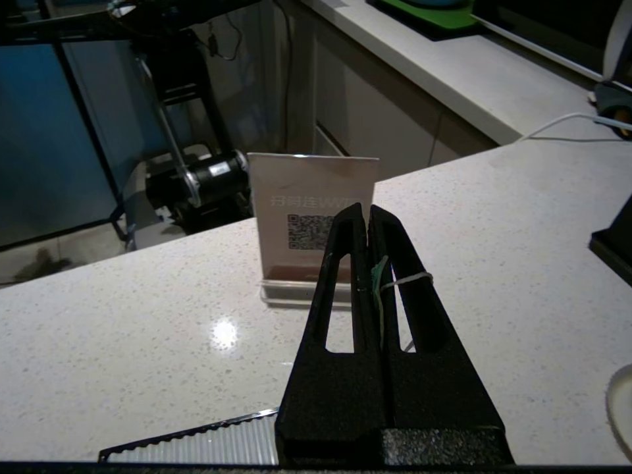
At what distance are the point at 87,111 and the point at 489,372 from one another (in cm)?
161.0

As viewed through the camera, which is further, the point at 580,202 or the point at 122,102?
the point at 122,102

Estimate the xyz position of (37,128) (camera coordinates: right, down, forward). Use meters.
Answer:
(-0.937, -0.366, 1.476)

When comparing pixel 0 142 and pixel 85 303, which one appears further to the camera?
pixel 0 142

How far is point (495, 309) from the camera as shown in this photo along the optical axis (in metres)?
0.421

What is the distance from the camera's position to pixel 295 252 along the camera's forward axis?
1.338 feet

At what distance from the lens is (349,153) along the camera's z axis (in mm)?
1309

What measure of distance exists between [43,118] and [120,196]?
375 millimetres

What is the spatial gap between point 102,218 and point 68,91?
535 millimetres

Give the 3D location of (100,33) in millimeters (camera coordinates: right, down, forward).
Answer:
(-551, -521, 1118)

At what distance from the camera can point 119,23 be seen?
1083 mm

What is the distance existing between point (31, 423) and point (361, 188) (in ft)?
1.052

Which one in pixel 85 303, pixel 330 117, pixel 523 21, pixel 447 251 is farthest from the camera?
pixel 330 117

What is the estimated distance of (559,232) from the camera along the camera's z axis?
50.1cm

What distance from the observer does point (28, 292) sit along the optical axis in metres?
0.434

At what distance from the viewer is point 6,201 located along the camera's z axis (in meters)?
1.581

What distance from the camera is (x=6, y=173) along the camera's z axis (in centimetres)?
152.1

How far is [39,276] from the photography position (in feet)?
5.150

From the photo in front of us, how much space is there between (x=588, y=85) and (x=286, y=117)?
3.868 feet

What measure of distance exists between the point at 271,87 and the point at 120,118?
0.586m

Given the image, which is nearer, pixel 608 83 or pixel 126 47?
pixel 608 83

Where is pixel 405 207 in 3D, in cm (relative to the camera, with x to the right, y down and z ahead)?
(11.2, -3.7, 53.0)

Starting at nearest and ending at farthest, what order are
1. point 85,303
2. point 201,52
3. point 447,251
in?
1. point 85,303
2. point 447,251
3. point 201,52
